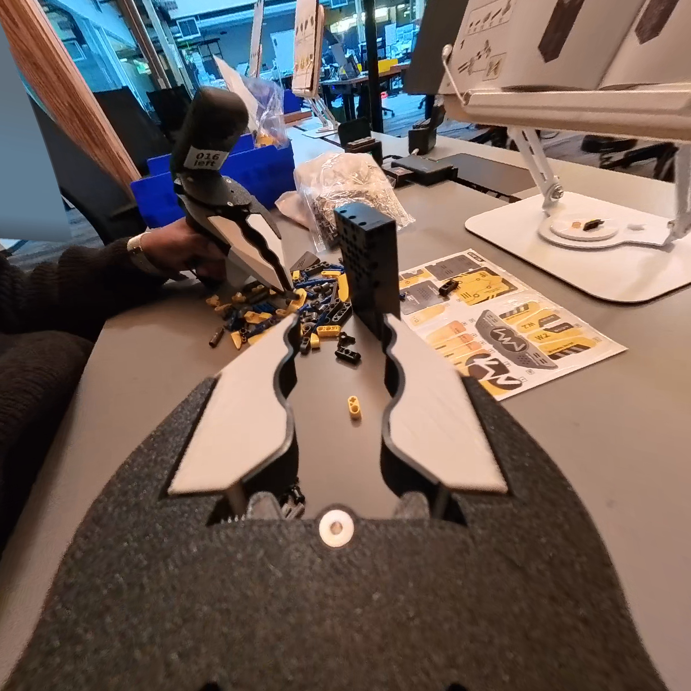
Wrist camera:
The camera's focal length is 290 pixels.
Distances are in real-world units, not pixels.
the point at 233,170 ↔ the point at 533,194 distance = 49.0cm
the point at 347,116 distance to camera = 451.2cm
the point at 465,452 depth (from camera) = 7.0cm
